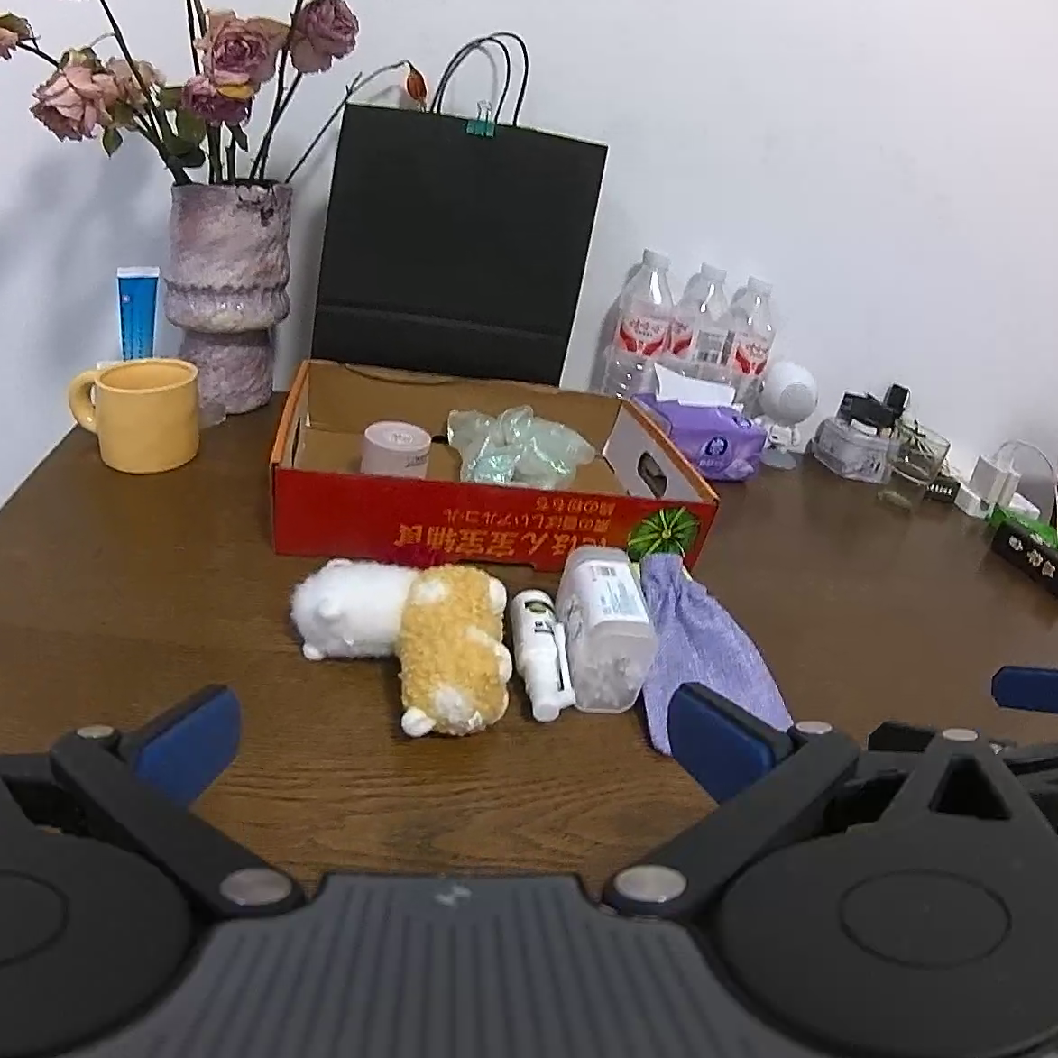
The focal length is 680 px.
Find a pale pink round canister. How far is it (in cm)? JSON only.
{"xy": [394, 450], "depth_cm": 53.0}
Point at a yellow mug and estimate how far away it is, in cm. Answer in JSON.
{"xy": [143, 413], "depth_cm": 51.3}
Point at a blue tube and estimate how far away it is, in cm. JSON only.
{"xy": [133, 282], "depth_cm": 60.3}
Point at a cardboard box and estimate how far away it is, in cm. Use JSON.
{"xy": [409, 515], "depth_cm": 46.0}
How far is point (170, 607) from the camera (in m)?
0.400
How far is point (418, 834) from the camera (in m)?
0.289
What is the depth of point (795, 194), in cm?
70.2
